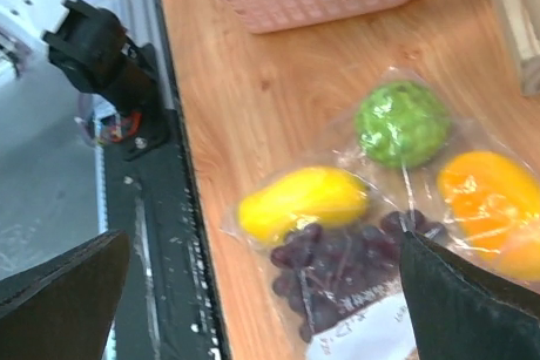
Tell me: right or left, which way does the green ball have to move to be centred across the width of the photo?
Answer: left
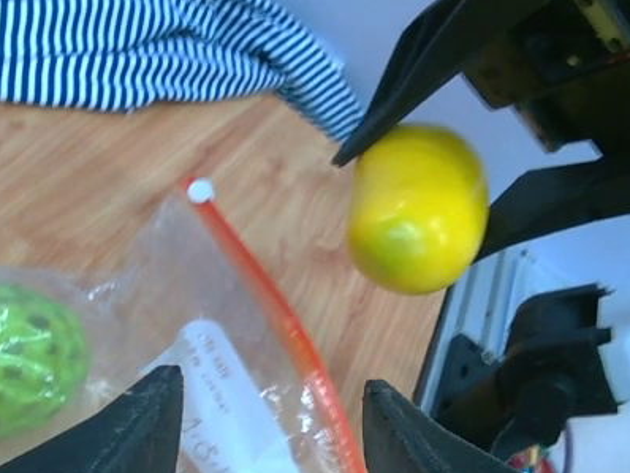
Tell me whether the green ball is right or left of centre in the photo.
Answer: left
